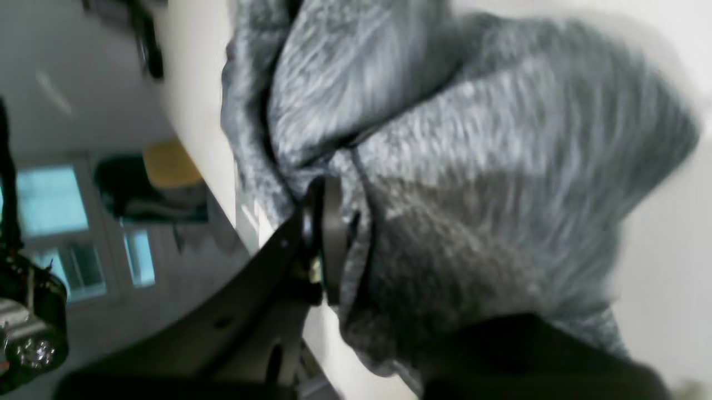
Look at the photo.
The z-distance from the camera to the point at [548, 343] is 0.050 m.
The distance from the camera to the point at [707, 364] comes out to 0.090 m.
Judging by eye, the point at [710, 168] is 0.084 m from the camera.
